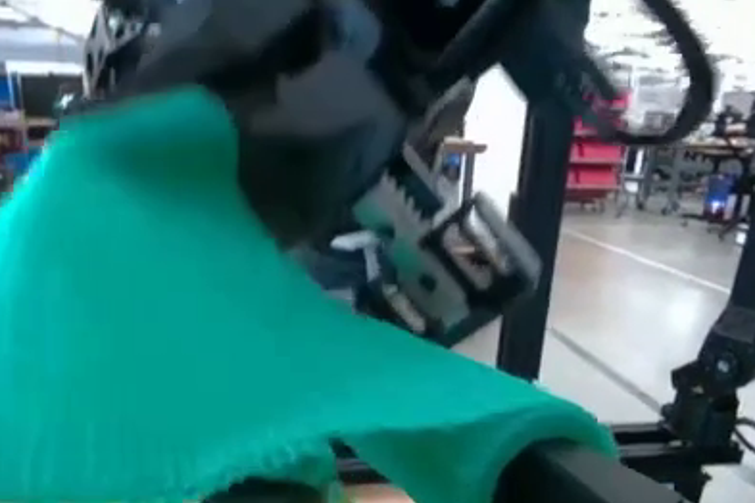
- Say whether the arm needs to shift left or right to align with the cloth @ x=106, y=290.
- left
